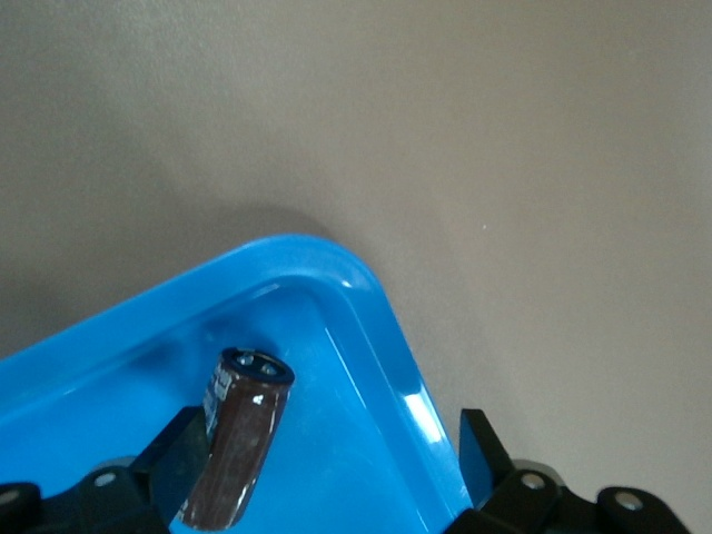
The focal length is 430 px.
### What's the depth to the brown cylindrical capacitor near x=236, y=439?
roughly 0.150 m

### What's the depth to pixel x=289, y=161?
roughly 0.167 m

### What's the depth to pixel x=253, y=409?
roughly 0.150 m

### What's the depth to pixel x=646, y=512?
roughly 0.092 m

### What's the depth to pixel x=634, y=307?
roughly 0.223 m

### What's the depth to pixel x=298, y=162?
roughly 0.168 m

